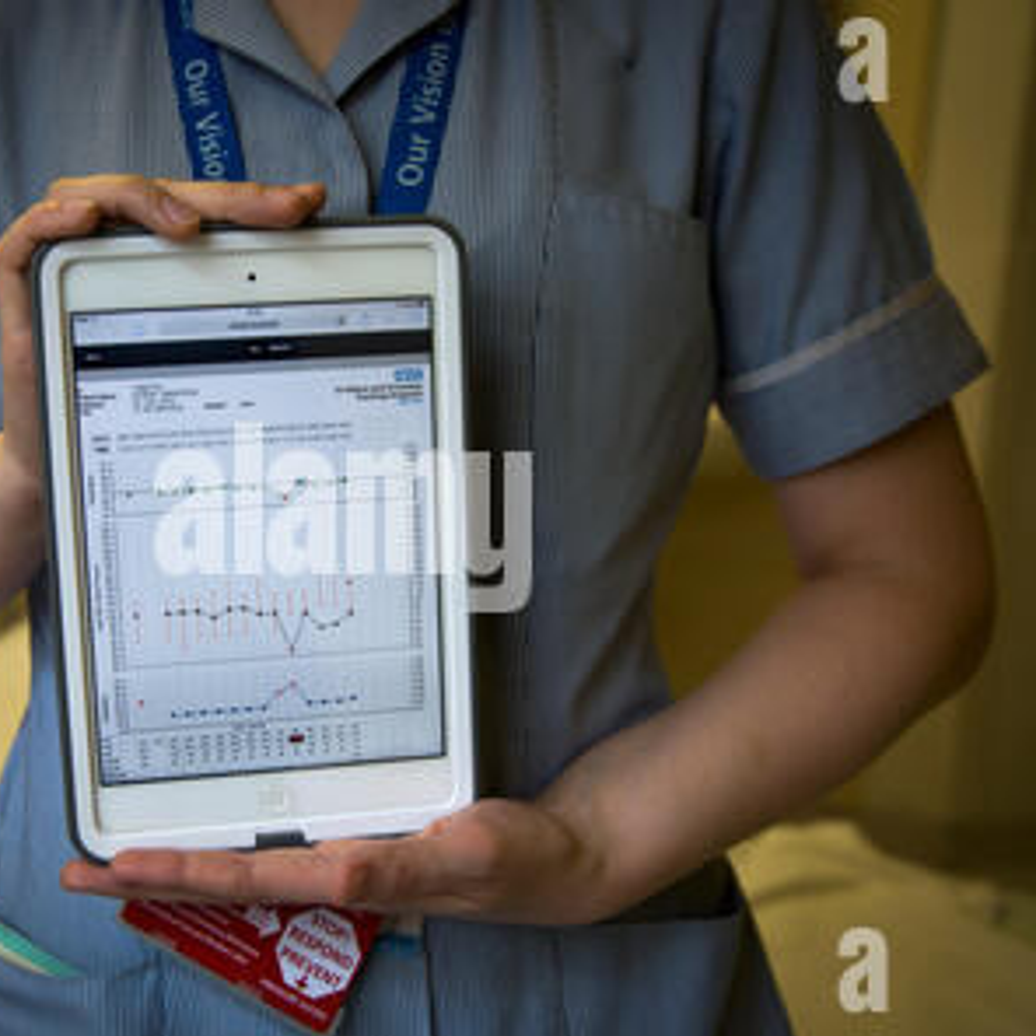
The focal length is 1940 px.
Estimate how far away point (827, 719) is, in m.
0.691
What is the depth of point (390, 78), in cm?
66.9
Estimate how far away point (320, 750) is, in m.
0.657
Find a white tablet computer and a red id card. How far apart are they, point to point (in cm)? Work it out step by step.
White tablet computer: at (257, 530), depth ≈ 64.2 cm
Red id card: at (267, 950), depth ≈ 67.1 cm
Gap across the image ≈ 14.5 cm
Depth gap = 67.1 - 64.2 = 2.9 cm
Total distance = √(gap across the image² + depth gap²) = √(14.5² + 2.9²) = 14.8 cm
